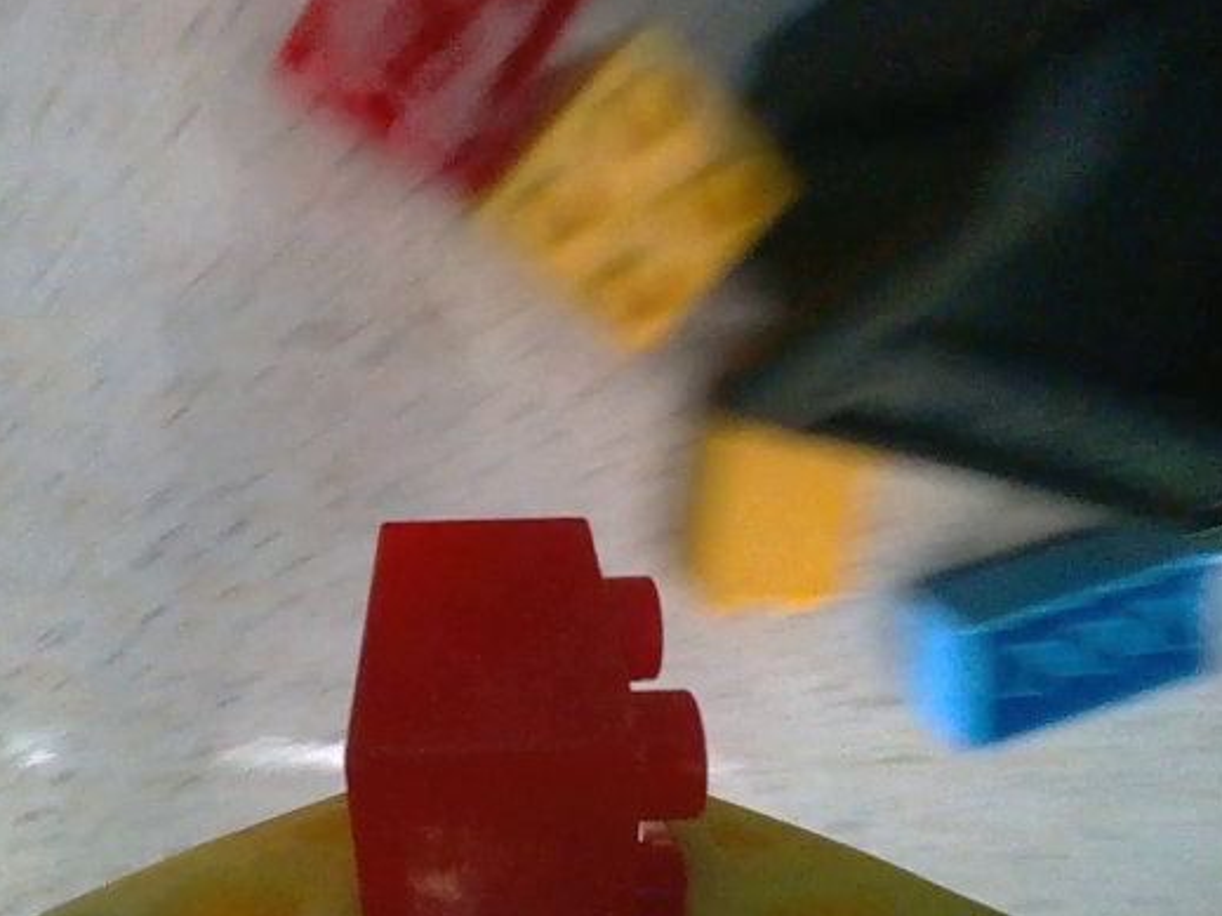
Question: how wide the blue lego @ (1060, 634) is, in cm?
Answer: about 3.6 cm

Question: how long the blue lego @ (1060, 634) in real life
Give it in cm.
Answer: about 6.3 cm

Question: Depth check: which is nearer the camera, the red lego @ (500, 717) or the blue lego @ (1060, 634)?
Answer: the red lego

